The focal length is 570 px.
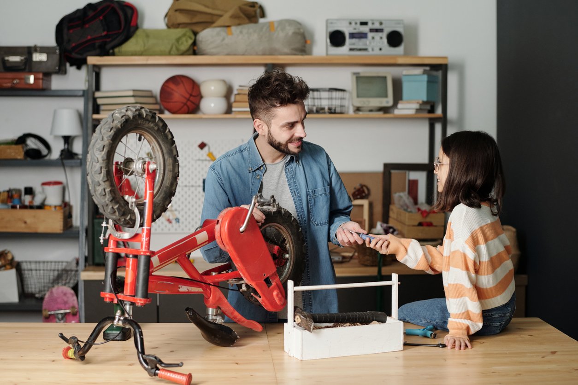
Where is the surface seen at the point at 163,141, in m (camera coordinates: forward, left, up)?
(1.51, 0.33, 0.14)

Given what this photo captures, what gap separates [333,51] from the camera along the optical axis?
12.2 feet

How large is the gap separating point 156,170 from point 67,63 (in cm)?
275

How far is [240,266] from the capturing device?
5.30 feet

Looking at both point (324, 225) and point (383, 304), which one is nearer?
point (324, 225)

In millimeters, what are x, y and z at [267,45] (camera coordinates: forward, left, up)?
(3619, 137, 941)

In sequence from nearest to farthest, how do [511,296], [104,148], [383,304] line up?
[104,148] < [511,296] < [383,304]

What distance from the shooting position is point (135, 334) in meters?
1.44

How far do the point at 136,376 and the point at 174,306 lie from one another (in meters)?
2.00

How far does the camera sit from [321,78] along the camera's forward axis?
3.93 metres

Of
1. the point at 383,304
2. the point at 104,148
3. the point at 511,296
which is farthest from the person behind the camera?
the point at 383,304

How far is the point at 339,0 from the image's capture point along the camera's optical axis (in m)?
3.90

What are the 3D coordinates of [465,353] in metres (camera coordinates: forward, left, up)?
(1.64, -0.51, -0.47)

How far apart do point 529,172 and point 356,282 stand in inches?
50.0

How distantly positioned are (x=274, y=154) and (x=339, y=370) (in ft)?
2.84

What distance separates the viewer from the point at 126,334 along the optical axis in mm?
1704

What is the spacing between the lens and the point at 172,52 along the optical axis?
362 cm

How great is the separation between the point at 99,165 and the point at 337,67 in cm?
282

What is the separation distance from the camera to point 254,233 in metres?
1.64

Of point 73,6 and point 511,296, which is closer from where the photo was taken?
point 511,296

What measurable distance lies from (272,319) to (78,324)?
26.5 inches

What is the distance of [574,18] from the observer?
9.65 ft

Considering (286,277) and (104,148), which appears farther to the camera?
(286,277)
